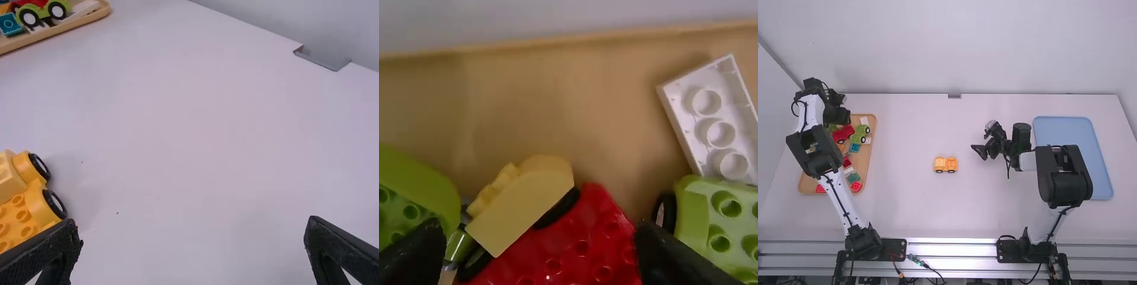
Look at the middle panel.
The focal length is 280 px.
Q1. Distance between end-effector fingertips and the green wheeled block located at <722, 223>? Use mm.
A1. Roughly 80 mm.

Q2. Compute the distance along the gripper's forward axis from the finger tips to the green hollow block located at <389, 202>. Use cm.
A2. Roughly 2.4 cm.

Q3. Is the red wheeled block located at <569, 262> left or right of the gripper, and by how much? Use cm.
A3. 1.4 cm right.

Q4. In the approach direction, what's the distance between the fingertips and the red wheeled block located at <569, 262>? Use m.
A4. Roughly 0.015 m.

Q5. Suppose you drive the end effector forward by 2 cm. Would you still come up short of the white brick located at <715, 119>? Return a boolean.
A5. True

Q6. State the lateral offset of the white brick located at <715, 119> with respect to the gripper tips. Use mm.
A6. 79 mm right.

